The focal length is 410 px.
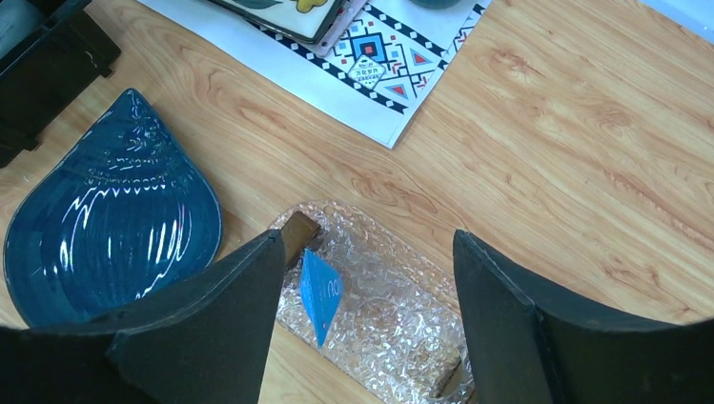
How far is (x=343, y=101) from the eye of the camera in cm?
38.7

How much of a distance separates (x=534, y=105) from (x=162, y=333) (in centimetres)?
40.7

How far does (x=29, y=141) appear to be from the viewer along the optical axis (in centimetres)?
35.6

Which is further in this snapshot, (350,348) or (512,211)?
(512,211)

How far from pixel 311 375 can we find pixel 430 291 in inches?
4.80

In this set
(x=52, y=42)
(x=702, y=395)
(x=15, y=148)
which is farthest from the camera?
(x=15, y=148)

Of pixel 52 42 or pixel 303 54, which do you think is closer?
pixel 52 42

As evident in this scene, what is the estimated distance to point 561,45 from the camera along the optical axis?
412 millimetres

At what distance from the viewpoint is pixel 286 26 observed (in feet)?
1.252

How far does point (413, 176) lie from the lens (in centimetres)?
37.7

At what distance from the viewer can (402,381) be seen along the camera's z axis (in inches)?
13.34

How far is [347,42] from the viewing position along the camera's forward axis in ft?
1.310

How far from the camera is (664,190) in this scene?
38.6 cm

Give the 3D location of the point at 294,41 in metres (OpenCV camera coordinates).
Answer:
(-0.061, -0.157, 0.397)

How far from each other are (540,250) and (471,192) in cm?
8.2

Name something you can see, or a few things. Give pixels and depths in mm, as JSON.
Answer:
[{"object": "light blue toothpaste tube", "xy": [320, 295], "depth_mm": 222}, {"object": "patterned placemat", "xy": [390, 47], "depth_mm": 401}, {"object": "dark wooden block", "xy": [297, 229], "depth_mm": 279}, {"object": "dark blue leaf-shaped dish", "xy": [113, 218], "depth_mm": 336}, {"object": "tray", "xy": [402, 333], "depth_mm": 346}]

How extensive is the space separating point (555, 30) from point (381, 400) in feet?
1.308

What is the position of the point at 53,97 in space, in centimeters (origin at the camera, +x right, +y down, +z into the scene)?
(-25.6, -8.9, 34.9)
